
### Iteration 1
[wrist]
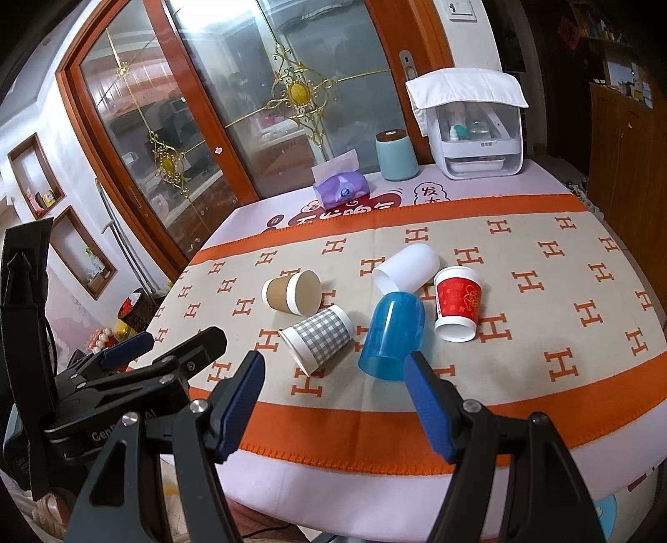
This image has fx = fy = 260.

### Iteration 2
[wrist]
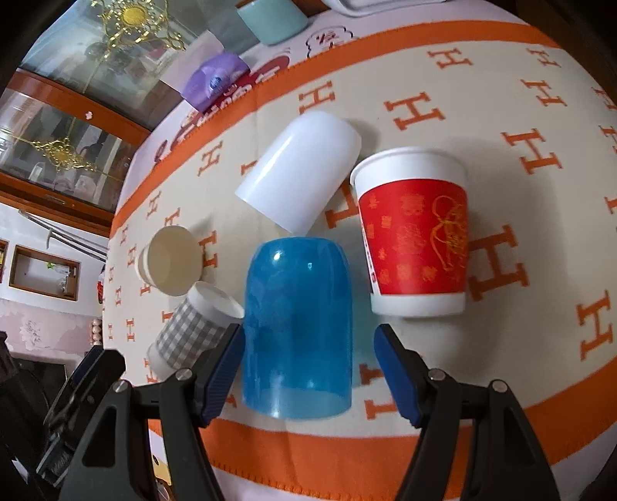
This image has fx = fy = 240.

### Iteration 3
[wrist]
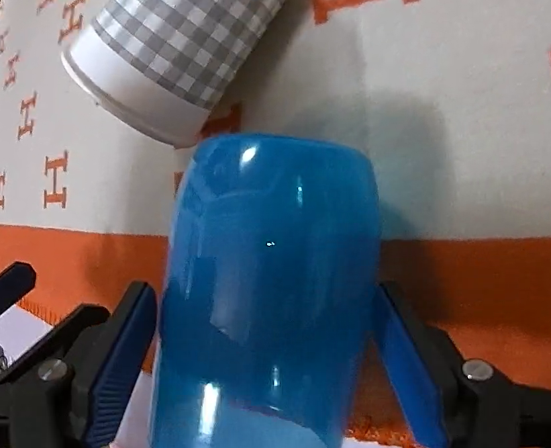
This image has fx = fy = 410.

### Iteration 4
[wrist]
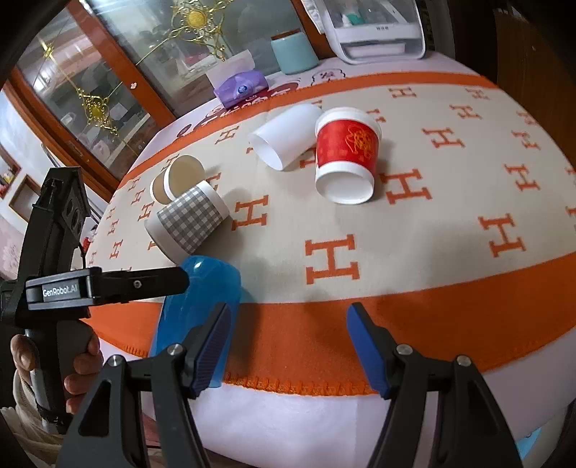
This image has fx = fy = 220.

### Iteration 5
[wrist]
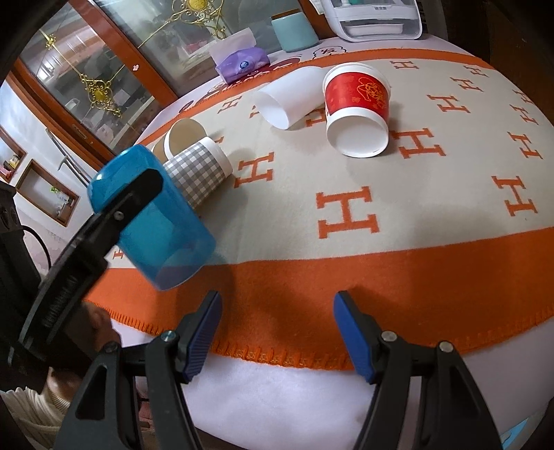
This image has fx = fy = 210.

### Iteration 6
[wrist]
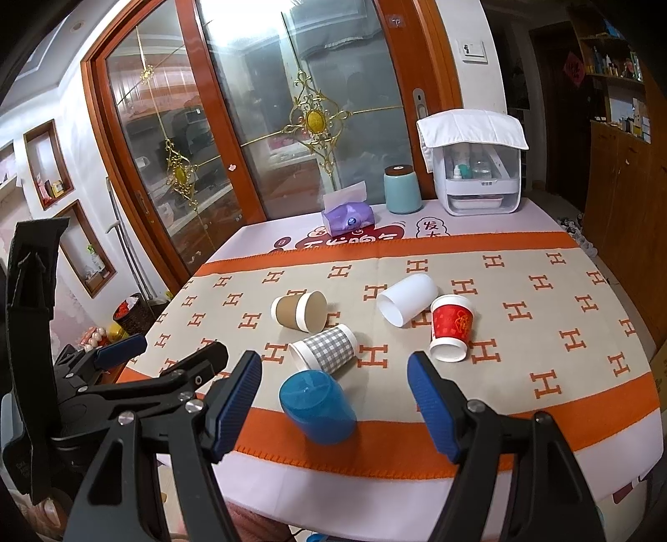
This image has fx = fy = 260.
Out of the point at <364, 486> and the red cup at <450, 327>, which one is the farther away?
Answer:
The red cup at <450, 327>
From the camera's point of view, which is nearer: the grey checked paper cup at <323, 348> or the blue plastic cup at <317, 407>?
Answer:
The blue plastic cup
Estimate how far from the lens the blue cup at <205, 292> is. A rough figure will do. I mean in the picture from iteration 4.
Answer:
About 16 cm
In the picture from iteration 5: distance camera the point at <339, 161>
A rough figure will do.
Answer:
About 18 cm
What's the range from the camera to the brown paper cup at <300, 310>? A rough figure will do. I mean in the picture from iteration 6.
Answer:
About 41 cm
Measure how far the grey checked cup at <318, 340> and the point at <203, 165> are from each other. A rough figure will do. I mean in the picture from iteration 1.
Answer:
About 102 cm
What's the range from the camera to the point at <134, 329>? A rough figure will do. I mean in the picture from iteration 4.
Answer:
About 24 cm
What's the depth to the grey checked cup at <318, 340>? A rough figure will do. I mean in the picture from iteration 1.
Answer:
About 31 cm
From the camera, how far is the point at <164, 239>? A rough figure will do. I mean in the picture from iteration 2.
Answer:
About 21 cm
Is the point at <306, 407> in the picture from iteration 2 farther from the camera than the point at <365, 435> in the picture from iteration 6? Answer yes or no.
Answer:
No
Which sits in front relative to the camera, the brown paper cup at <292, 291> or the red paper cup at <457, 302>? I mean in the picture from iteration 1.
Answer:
The red paper cup
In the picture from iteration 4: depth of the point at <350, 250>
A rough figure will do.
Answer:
About 19 cm
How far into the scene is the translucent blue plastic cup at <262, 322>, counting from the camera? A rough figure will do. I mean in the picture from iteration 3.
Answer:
About 10 cm
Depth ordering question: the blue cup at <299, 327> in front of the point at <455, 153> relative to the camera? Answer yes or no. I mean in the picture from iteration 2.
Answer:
Yes
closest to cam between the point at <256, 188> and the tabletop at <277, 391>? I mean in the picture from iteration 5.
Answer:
The tabletop at <277, 391>
